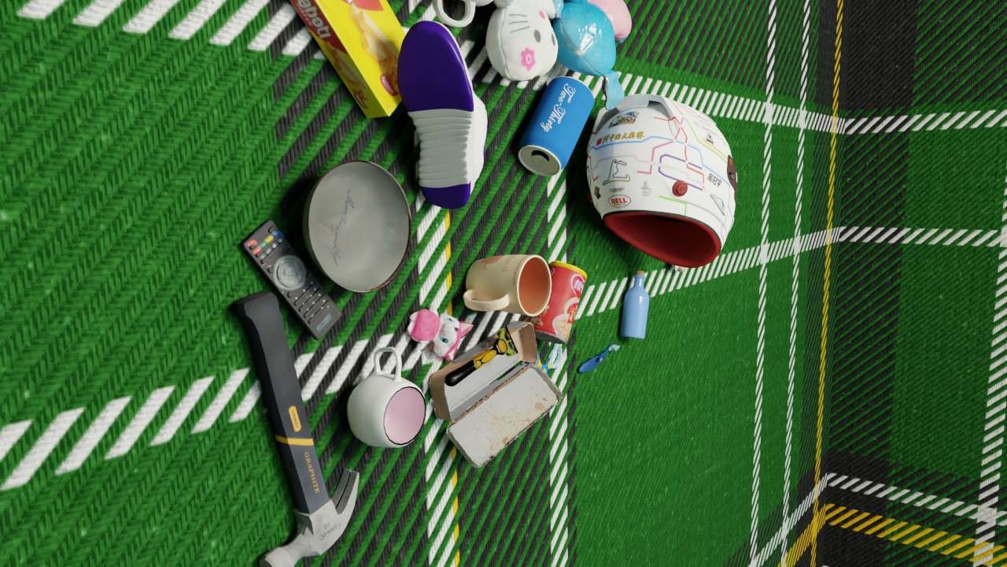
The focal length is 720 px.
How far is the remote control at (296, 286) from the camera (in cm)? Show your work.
Edge pixels: (254, 231), (332, 327)
Real size across the line of sight ≈ 13.6 cm
Size in the image = √((332 − 254)² + (327 − 231)²) = 124 px
Depth = focal length × real size ÷ size in the image = 720 × 13.6 ÷ 124 = 79.0 cm
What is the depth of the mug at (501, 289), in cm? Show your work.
Edge pixels: (465, 285), (551, 285)
Real size across the line of sight ≈ 12.2 cm
Size in the image = 551 − 465 = 86 px
Depth = focal length × real size ÷ size in the image = 720 × 12.2 ÷ 86 = 102.1 cm
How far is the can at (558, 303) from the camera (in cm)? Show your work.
Edge pixels: (569, 264), (547, 340)
Real size across the line of sight ≈ 12.9 cm
Size in the image = √((569 − 547)² + (340 − 264)²) = 79 px
Depth = focal length × real size ÷ size in the image = 720 × 12.9 ÷ 79 = 117.6 cm
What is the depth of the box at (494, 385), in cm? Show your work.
Edge pixels: (437, 415), (537, 349)
Real size across the line of sight ≈ 17.8 cm
Size in the image = √((537 − 437)² + (415 − 349)²) = 120 px
Depth = focal length × real size ÷ size in the image = 720 × 17.8 ÷ 120 = 106.8 cm
